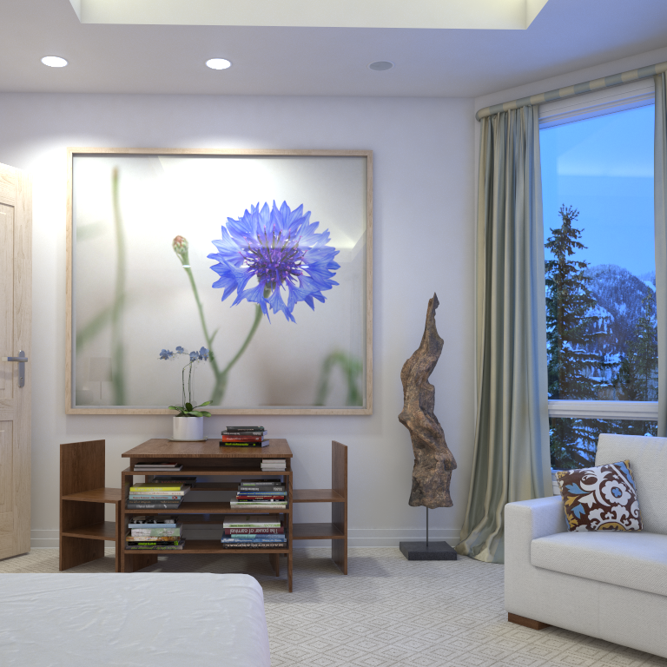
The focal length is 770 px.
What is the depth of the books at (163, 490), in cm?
342.9
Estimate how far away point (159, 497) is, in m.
3.408
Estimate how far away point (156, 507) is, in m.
3.403
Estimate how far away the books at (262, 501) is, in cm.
344.4
